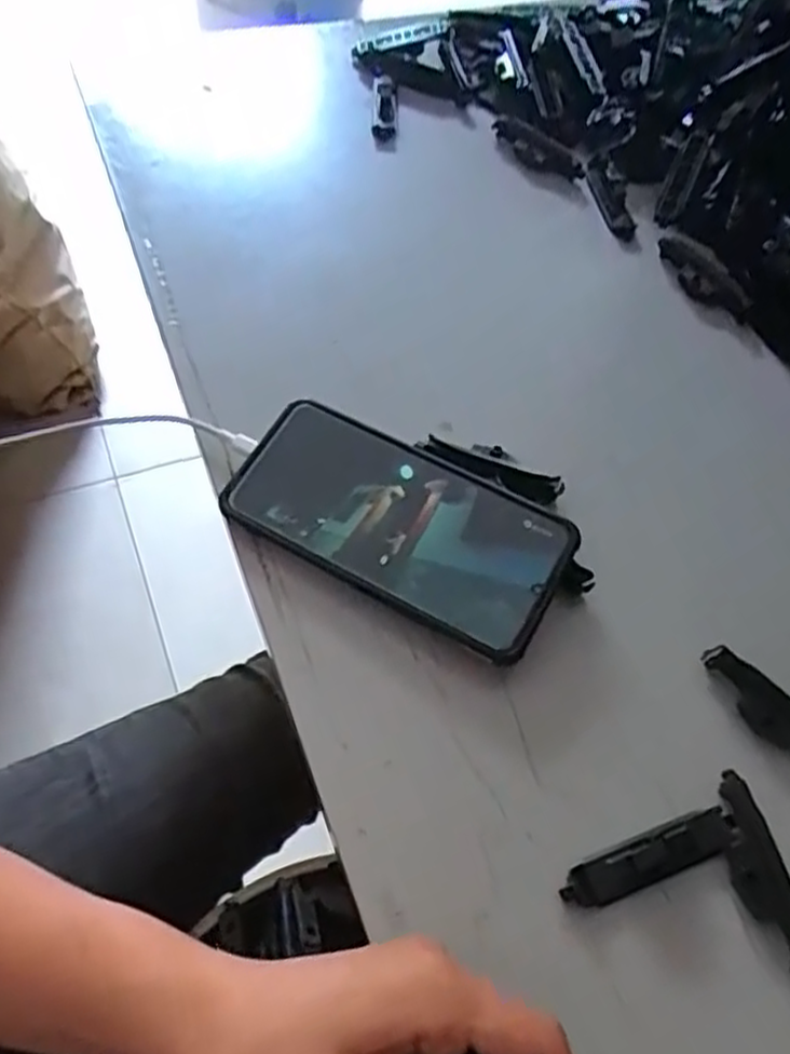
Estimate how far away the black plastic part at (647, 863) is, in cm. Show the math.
Edges: (562, 897), (731, 820)
Physical span parallel to the image plane: about 7.9 cm
Apparent span = sqrt((731 - 562)^2 + (897 - 820)^2) = 186 px
Focal length: about 790 px
Depth = focal length * physical span / apparent span = 790 * 7.9 / 186 = 33.6 cm
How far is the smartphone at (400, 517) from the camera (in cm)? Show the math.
Edges: (257, 444), (550, 601)
Physical span parallel to the image plane: about 16.6 cm
Apparent span = sqrt((550 - 257)^2 + (601 - 444)^2) = 332 px
Depth = focal length * physical span / apparent span = 790 * 16.6 / 332 = 39.5 cm
